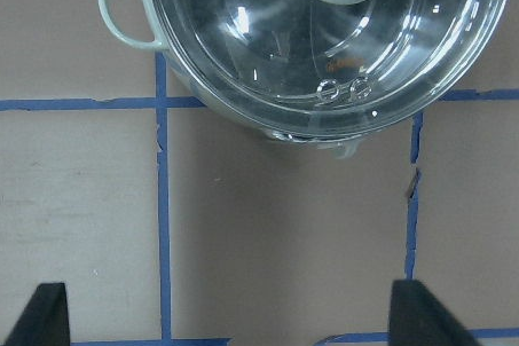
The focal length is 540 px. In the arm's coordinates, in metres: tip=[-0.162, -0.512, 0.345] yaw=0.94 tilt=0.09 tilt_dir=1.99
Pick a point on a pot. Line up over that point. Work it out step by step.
Pot: at (315, 16)
Spot straight below the gripper: (194, 163)
Offset right in the picture ≈ 0.096 m
Offset up in the picture ≈ 0.121 m
Picture right, in the arm's axes = (cos(yaw), sin(yaw)) = (cos(0.94), sin(0.94)) = (0.590, 0.808)
Picture up, in the arm's axes = (-sin(yaw), cos(yaw)) = (-0.808, 0.590)
Move = offset right * picture right + offset up * picture up = 0.096 * (0.590, 0.808) + 0.121 * (-0.808, 0.590) = (-0.041, 0.149) m
New position = tip + move = (-0.162, -0.512) + (-0.041, 0.149) = (-0.203, -0.363) m
Distance to move = sqrt((-0.041)^2 + 0.149^2) = 0.155 m
Lined up before the move (within 0.02 m)? 0.155 >= 0.02, so no
